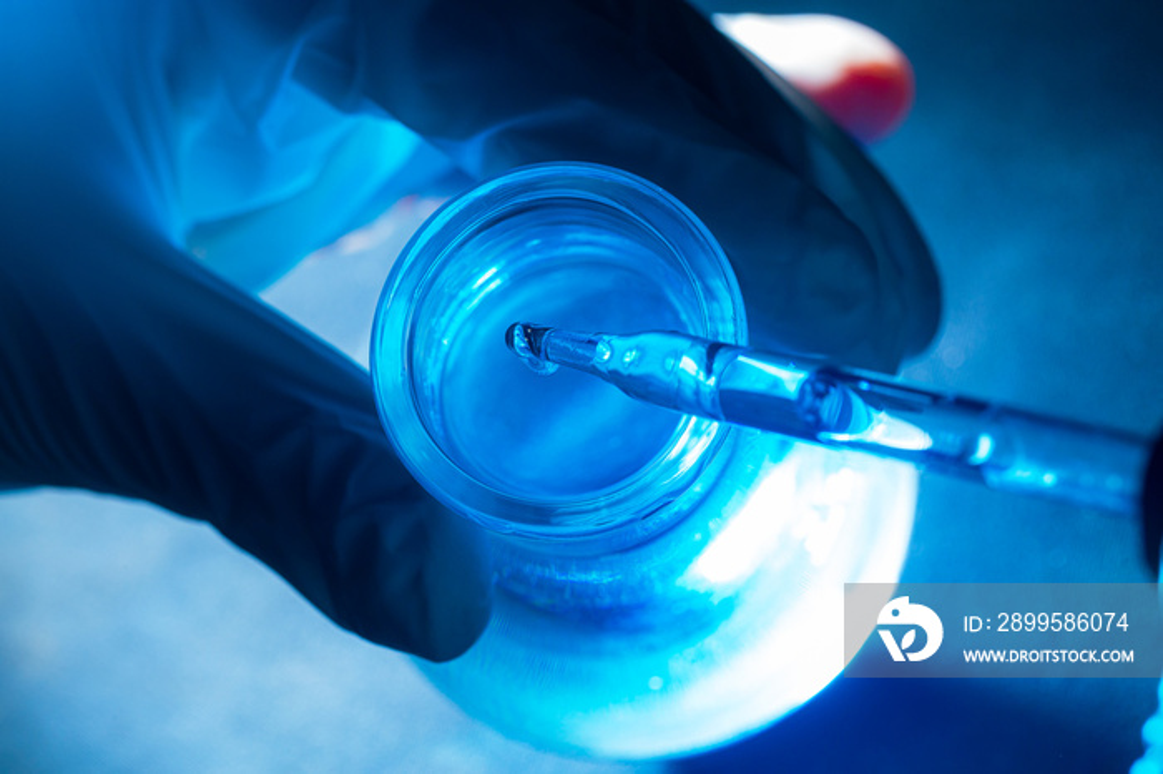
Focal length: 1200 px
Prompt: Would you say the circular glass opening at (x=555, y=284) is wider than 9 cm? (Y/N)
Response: N.

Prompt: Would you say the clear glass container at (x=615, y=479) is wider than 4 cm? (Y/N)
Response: Y.

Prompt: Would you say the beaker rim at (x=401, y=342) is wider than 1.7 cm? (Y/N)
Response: Y.

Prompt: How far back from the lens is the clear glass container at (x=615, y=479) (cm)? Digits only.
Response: 12.4

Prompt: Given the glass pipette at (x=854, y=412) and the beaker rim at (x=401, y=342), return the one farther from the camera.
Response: beaker rim

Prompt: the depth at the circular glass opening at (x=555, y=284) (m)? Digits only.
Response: 0.138

